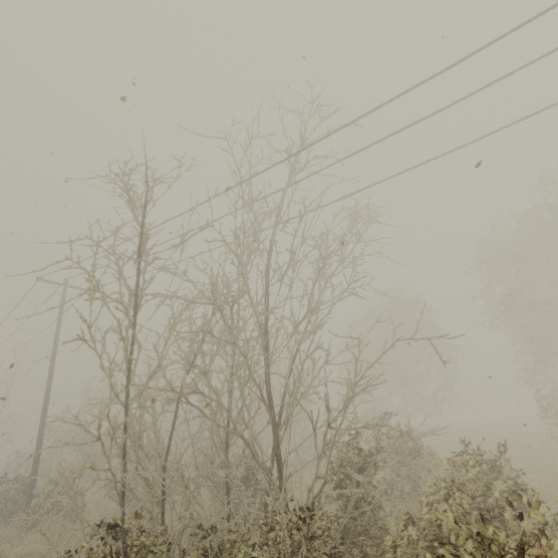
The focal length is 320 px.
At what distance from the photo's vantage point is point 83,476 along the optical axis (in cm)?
2238

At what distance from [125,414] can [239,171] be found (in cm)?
750

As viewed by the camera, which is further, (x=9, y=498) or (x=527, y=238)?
(x=527, y=238)

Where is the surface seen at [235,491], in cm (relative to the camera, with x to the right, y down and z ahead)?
(-105, 508, 746)

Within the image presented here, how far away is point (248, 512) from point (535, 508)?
10385mm

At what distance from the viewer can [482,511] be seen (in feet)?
21.7

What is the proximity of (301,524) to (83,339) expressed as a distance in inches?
208

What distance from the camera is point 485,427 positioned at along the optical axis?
31.8 meters

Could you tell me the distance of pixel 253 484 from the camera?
11.2 m

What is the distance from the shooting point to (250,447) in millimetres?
7210

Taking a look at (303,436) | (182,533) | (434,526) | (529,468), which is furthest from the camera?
(303,436)

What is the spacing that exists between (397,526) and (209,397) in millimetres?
4826

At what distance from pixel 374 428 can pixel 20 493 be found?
763 inches

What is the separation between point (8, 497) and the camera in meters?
14.8

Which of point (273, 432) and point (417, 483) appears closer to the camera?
point (273, 432)

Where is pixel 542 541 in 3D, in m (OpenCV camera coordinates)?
(2.69, 2.70, 3.23)

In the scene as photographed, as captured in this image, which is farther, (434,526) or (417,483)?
(417,483)

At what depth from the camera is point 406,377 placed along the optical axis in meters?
31.7

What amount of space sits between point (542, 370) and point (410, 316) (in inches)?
483

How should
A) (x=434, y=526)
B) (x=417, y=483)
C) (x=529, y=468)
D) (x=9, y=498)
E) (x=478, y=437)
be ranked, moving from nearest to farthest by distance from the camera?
(x=434, y=526), (x=417, y=483), (x=9, y=498), (x=529, y=468), (x=478, y=437)

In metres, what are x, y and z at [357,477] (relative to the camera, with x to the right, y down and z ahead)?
(1.35, 3.42, 5.41)

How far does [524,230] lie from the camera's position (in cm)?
2630
